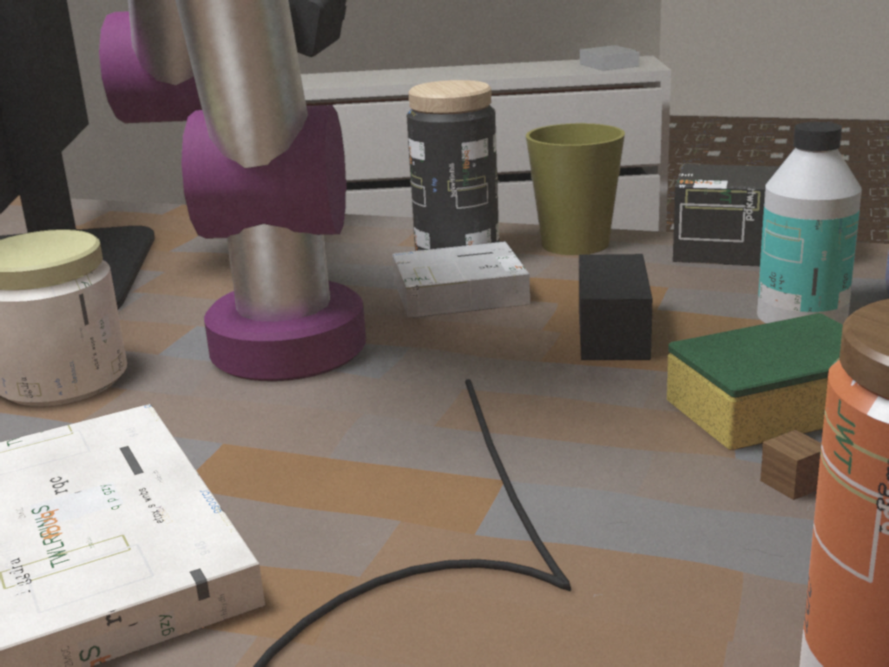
Ignore everything else; how wide is the box at (x=615, y=307)?
=> 4.7cm
Compared to 4cm, is the jar at (x=452, y=164) wider? True or false?
=> true
Could you tell me how long the jar at (x=452, y=164) is in the real world?
=> 13.1cm
Checking: how far is the jar at (x=452, y=164) from my camera right now?
=> 84.7cm
